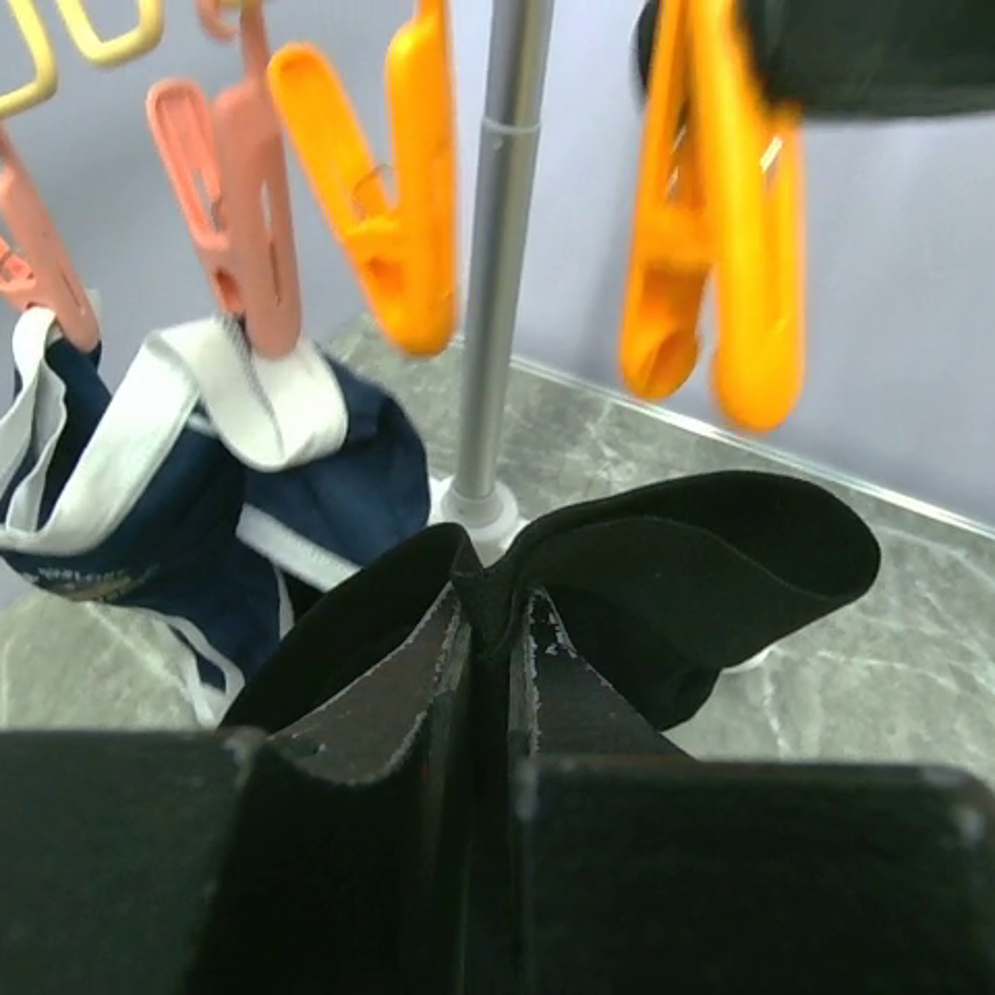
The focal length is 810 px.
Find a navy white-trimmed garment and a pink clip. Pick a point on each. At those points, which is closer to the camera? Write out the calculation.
Navy white-trimmed garment: pixel (166, 496), depth: about 18.9 cm
Pink clip: pixel (220, 150), depth: about 14.6 cm
Compare the depths: 14.6 < 18.9
Answer: pink clip
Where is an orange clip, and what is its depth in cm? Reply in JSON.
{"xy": [396, 243], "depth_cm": 12.9}
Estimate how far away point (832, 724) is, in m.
0.44
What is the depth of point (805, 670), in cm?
46.6
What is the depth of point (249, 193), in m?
0.15
